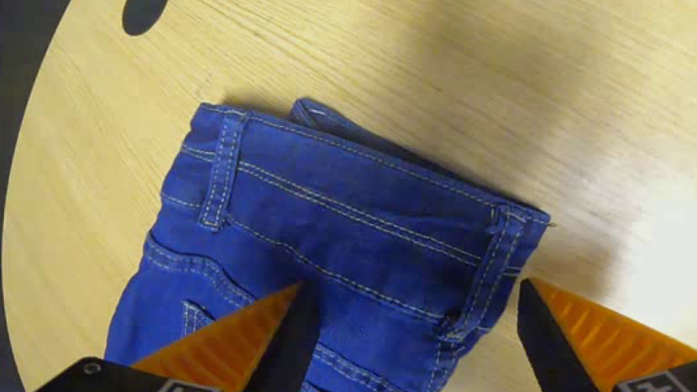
Operator: depth of the spot at (x=246, y=147) relative to the spot at (x=414, y=219), how much more
Robot: 3 centimetres
Operator: distance from camera to the spot at (x=208, y=29)?
Robot: 23 centimetres
Operator: The spot at (x=299, y=62) is how far from the camera?
Robot: 20 centimetres
